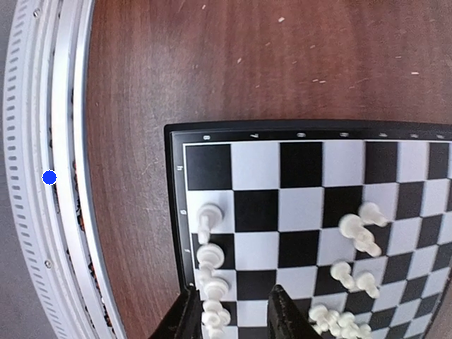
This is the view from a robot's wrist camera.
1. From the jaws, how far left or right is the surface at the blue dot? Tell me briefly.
180 millimetres to the left, approximately.
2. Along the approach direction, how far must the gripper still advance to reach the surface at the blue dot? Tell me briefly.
I'd say 108 millimetres.
